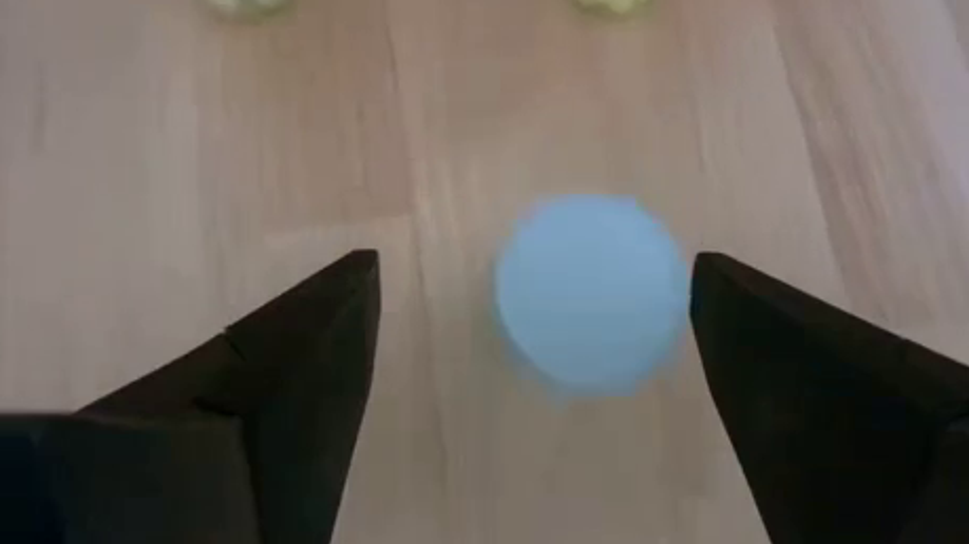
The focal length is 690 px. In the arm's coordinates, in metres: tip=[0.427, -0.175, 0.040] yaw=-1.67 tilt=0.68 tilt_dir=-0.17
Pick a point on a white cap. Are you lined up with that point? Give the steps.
White cap: pixel (587, 296)
Where the gripper would land if it went straight down: (535, 294)
Offset right in the image ≈ 0.004 m
Offset up in the image ≈ -0.004 m
Image right, in the arm's axes = (cos(yaw), sin(yaw)) = (cos(-1.67), sin(-1.67)) = (-0.099, -0.995)
Image up, in the arm's axes = (-sin(yaw), cos(yaw)) = (0.995, -0.099)
Move = offset right × image right + offset up × image up = 0.004 × (-0.099, -0.995) + (-0.004) × (0.995, -0.099) = (-0.004, -0.004) m
New position = tip + move = (0.427, -0.175) + (-0.004, -0.004) = (0.423, -0.179) m
Length of the move = √((-0.004)² + (-0.004)²) = 0.006 m
Lined up (within 0.02 m)? 0.006 < 0.02, so yes
